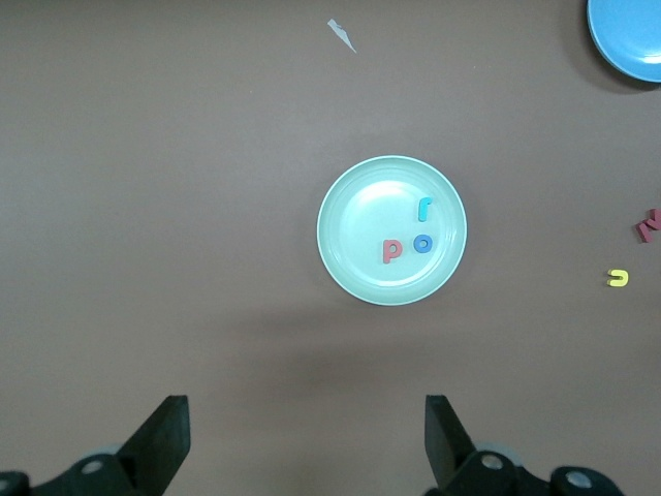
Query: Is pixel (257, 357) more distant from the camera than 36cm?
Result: yep
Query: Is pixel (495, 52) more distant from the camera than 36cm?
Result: yep
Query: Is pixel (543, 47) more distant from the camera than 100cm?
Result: nope
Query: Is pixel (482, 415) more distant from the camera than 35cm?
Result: yep
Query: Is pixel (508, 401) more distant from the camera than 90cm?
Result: nope
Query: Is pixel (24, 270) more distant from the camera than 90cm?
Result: nope
